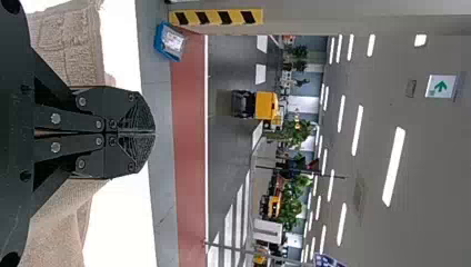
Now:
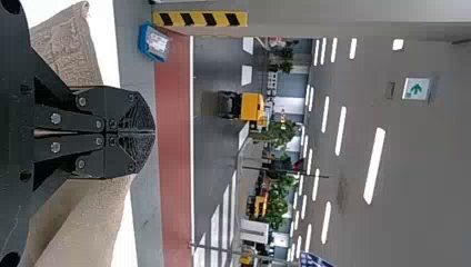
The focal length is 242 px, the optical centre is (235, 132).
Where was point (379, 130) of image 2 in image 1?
[399, 130]
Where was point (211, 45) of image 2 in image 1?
[225, 43]
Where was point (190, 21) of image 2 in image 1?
[205, 20]
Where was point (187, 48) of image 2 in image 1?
[202, 47]
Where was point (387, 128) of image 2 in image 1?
[407, 127]
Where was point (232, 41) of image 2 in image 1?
[246, 40]
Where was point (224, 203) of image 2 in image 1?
[238, 202]
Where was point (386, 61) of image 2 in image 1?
[407, 58]
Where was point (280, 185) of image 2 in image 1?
[294, 185]
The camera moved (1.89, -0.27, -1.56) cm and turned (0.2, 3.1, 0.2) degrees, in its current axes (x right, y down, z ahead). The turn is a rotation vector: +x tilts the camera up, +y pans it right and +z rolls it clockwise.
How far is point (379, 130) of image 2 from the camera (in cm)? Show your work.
In image 1: (399, 130)
Lens distortion: small
With the camera's turn undone = (399, 130) rotated by (-0.2, -3.1, -0.2) degrees = (381, 130)
Shift in x = 381 - 379 = 2 px, too small to triangulate
Depth by eye ~ 372.7 cm
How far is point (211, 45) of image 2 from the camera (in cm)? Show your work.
In image 1: (225, 43)
Lens distortion: small
With the camera's turn undone = (225, 43) rotated by (-0.2, -3.1, -0.2) degrees = (212, 44)
Shift in x = 212 - 211 = 1 px, too small to triangulate
Depth by eye ~ 368.8 cm
